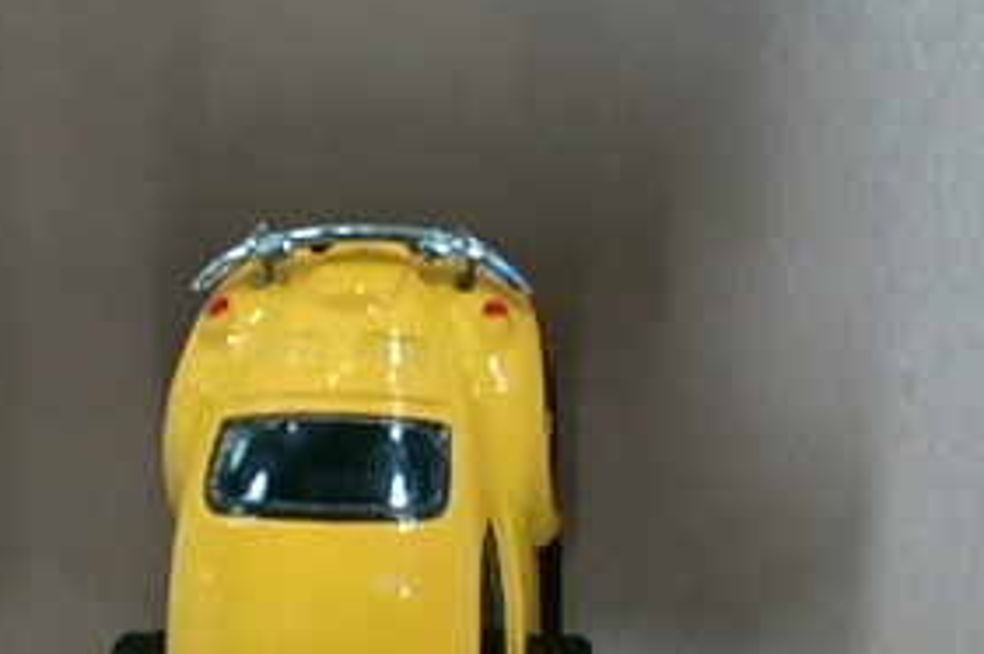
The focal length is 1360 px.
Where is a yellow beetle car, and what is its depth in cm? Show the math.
Position in the image: (358, 407)
Edge pixels: (169, 622), (541, 622)
Span in the image = 541 - 169 = 372 px
Real span ~ 4.1 cm
Depth = focal length * real span / span in the image = 1360 * 4.1 / 372 = 15.0 cm
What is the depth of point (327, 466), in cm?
14.2
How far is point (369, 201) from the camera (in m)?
0.171
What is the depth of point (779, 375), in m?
0.167
